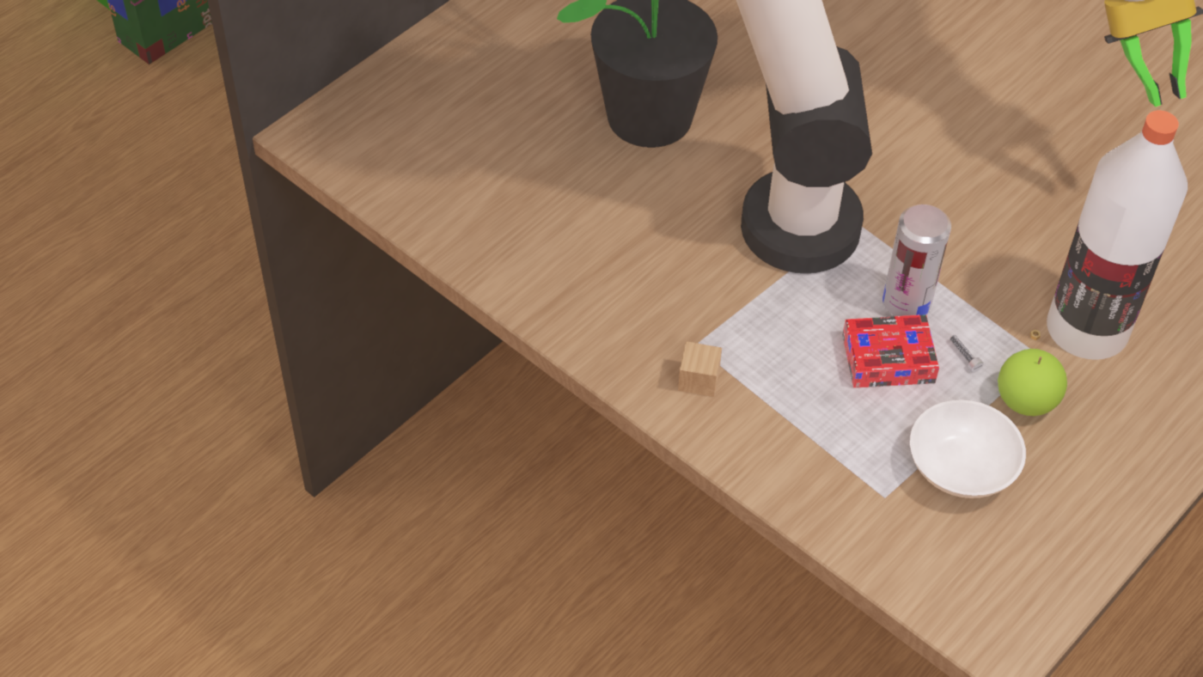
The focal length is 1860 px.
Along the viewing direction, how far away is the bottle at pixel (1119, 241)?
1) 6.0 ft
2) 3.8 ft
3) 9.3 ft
1) 6.0 ft
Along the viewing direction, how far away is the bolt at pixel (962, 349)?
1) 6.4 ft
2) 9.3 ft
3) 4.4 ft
1) 6.4 ft
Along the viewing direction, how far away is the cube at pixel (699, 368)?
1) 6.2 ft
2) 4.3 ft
1) 6.2 ft
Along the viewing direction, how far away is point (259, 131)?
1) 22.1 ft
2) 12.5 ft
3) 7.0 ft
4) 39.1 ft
3) 7.0 ft
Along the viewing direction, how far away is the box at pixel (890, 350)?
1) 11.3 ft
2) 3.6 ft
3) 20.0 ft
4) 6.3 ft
4) 6.3 ft
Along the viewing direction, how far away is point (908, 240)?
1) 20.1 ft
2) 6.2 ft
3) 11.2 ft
2) 6.2 ft
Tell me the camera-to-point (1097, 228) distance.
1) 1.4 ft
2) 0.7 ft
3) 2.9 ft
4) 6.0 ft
4) 6.0 ft
